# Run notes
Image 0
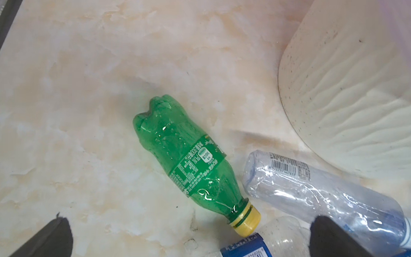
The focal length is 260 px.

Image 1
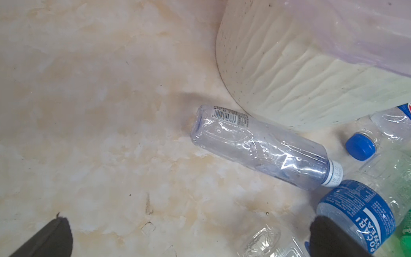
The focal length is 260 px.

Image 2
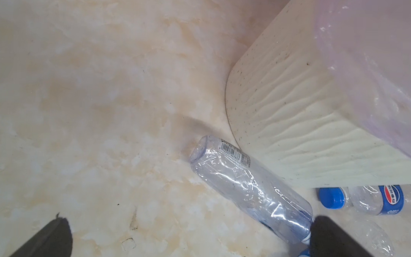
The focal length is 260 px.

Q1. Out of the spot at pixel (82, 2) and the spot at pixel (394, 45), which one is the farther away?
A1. The spot at pixel (82, 2) is the more distant one.

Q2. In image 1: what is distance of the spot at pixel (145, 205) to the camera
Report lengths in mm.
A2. I'd say 302 millimeters.

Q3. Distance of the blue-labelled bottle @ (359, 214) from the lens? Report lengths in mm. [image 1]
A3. Depth: 295 millimeters.

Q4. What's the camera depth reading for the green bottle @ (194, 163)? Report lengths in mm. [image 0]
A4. The camera is 264 millimeters from the green bottle @ (194, 163).

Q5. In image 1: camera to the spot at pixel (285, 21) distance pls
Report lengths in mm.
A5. The camera is 198 millimeters from the spot at pixel (285, 21).

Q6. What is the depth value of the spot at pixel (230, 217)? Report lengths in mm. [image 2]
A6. The depth is 346 millimeters.

